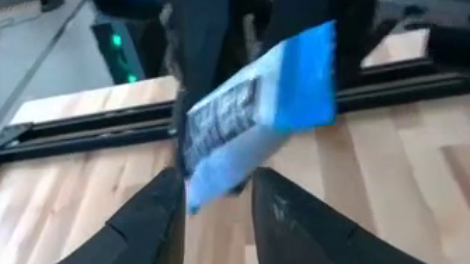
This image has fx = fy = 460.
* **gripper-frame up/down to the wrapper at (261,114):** 0.018 m up.
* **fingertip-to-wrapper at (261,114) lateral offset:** 0.009 m to the right.
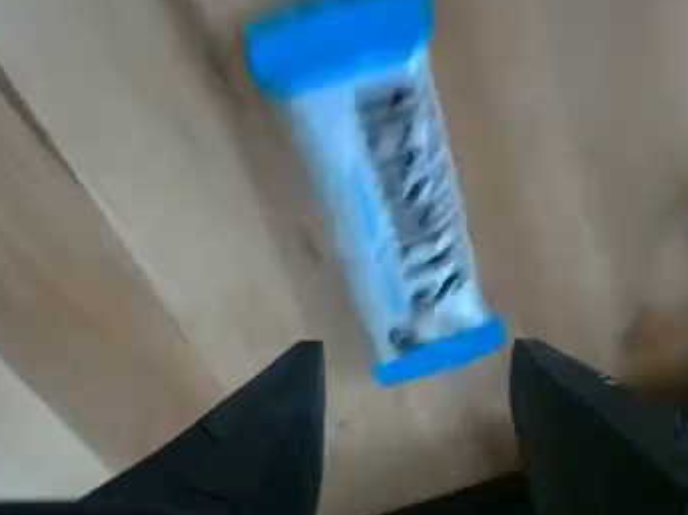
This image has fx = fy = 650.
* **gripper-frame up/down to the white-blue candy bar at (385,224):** 0.013 m up.
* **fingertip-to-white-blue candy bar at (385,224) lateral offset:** 0.007 m to the left.
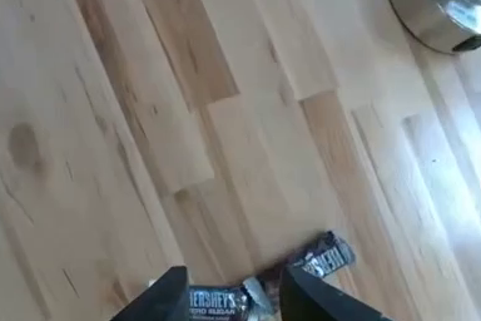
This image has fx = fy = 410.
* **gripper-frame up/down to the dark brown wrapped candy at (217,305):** 0.092 m down.
